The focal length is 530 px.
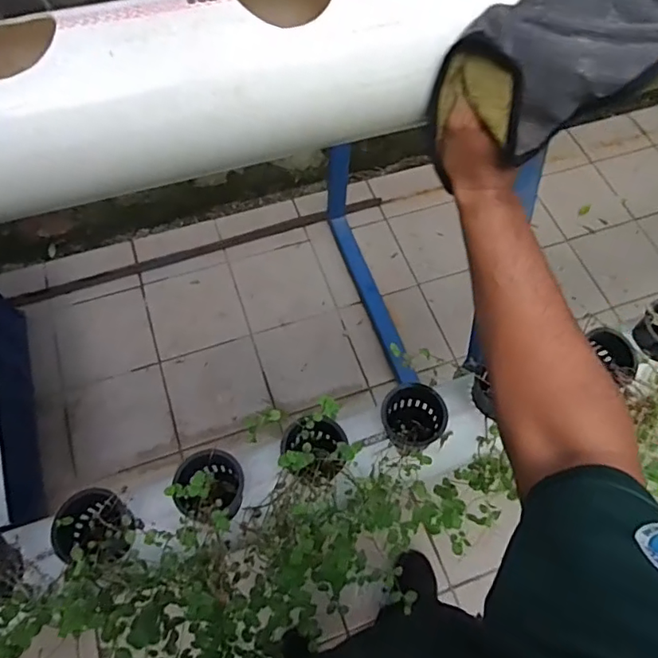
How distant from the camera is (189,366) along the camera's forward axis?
1653 millimetres

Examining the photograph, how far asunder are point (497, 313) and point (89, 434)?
144.7cm

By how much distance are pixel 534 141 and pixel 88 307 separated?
1.608 metres

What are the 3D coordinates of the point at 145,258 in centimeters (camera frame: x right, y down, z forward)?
(-62.7, -24.1, 180.8)

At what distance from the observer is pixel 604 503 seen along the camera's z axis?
0.290 m

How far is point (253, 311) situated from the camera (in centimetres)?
171.8

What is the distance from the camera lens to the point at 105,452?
1.532 m

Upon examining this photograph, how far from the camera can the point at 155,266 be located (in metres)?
1.791

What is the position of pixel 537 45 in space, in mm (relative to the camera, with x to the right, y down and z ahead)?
(129, -176, 329)

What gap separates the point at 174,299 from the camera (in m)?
1.730

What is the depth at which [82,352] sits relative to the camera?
161.9cm

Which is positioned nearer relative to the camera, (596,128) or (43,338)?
(43,338)

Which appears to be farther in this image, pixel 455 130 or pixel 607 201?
pixel 607 201

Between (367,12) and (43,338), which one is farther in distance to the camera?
(43,338)

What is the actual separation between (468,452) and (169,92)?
1.782 ft

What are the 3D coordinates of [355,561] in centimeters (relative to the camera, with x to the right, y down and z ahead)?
(3.1, 27.2, 62.0)

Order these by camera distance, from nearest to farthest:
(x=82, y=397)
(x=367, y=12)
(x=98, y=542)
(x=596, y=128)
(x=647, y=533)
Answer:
(x=647, y=533) → (x=367, y=12) → (x=98, y=542) → (x=82, y=397) → (x=596, y=128)

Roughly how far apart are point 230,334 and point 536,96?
143.0cm

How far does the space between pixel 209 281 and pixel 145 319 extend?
24.0 centimetres

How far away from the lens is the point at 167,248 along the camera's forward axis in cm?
183.3

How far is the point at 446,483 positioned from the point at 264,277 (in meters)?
1.138

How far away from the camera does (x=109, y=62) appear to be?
298mm

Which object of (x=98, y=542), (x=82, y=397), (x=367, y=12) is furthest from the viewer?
(x=82, y=397)
